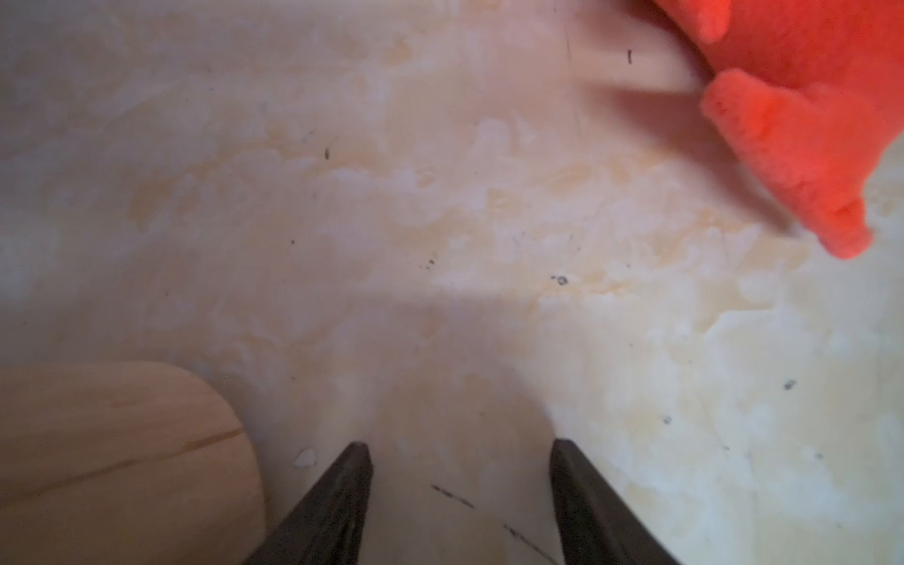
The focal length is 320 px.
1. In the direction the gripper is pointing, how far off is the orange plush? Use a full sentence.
Counting only the direction the gripper points, the orange plush is ahead of the jaw tips by 3.9cm.
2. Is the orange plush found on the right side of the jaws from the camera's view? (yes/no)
Yes
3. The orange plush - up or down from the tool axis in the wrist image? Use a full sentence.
Aiming the end effector at the orange plush requires, in the camera image, a move up.
